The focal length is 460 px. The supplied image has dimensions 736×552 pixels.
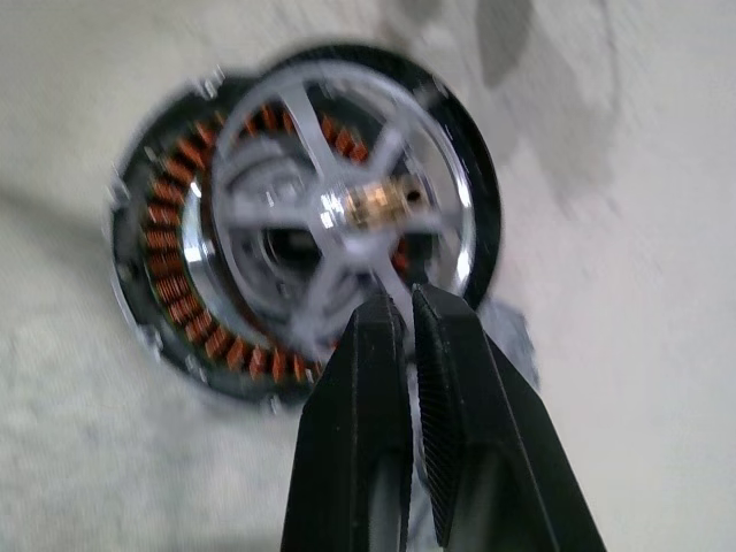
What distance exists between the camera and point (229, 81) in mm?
112

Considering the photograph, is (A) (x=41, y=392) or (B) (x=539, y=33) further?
(B) (x=539, y=33)

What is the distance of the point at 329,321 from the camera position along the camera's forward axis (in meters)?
0.123

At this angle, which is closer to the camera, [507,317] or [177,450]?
[177,450]

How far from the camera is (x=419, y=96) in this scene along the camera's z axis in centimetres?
12.6

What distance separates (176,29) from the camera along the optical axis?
134 mm

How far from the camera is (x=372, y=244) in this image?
121mm

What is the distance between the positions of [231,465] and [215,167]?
0.287ft

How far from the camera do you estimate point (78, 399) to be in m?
0.119

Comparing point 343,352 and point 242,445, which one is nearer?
point 343,352

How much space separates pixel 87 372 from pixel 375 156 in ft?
0.316

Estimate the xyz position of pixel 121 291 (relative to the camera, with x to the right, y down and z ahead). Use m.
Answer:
(-0.059, 0.003, 0.110)

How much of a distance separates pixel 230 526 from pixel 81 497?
0.042 m

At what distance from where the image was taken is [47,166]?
0.386 feet

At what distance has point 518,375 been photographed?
71 mm

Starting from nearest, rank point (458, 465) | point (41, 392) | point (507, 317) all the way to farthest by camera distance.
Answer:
point (458, 465) < point (41, 392) < point (507, 317)

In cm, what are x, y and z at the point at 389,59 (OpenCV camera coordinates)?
(0.7, -6.0, 12.2)

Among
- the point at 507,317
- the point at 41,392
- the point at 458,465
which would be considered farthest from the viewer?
the point at 507,317

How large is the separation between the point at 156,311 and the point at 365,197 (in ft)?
0.198

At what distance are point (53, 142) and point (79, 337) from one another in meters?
0.052

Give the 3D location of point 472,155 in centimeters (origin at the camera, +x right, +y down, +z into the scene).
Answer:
(3.2, -3.6, 13.2)

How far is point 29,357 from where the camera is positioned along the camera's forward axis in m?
0.114

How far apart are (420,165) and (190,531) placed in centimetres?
12.4
